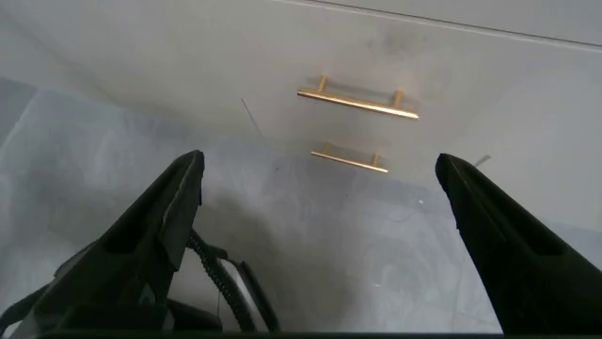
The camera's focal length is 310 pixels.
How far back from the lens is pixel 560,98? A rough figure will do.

approx. 10 inches

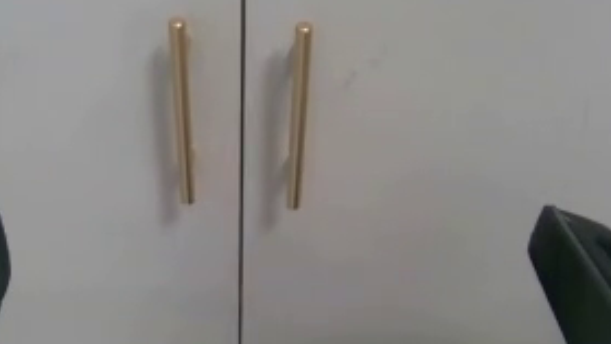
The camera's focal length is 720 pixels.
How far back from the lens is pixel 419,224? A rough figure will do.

approx. 23 inches

